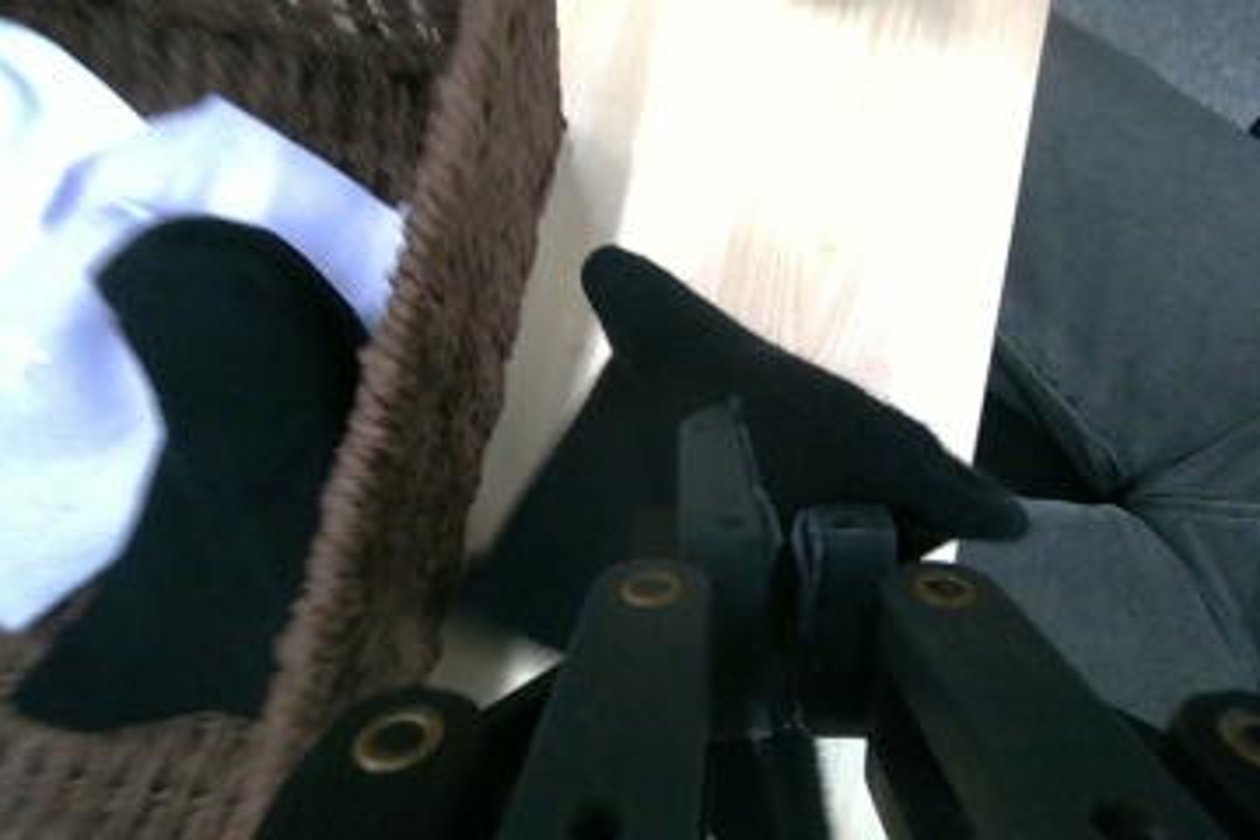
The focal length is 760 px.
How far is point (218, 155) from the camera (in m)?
0.23
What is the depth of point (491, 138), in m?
0.16
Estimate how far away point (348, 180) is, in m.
0.23
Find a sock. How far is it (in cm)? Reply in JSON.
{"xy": [243, 327], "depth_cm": 18.3}
